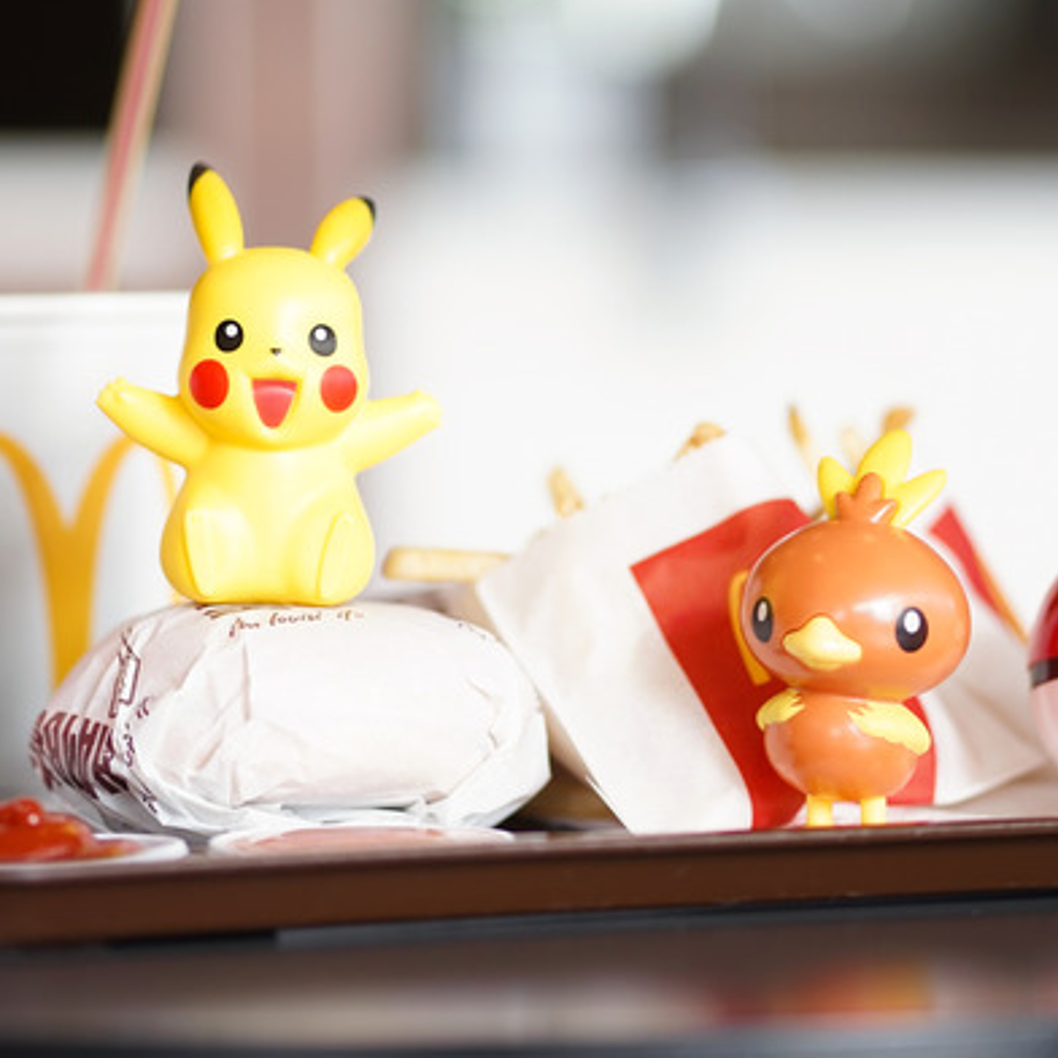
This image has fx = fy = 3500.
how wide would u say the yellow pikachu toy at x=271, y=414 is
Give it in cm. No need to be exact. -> 7 cm
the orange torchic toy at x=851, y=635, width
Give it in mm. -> 47 mm
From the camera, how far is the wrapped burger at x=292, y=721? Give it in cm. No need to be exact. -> 71 cm
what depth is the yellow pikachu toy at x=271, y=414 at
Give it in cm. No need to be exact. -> 76 cm
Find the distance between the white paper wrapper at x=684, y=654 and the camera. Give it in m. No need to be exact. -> 0.77 m
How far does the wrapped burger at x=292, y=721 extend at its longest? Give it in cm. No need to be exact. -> 10 cm
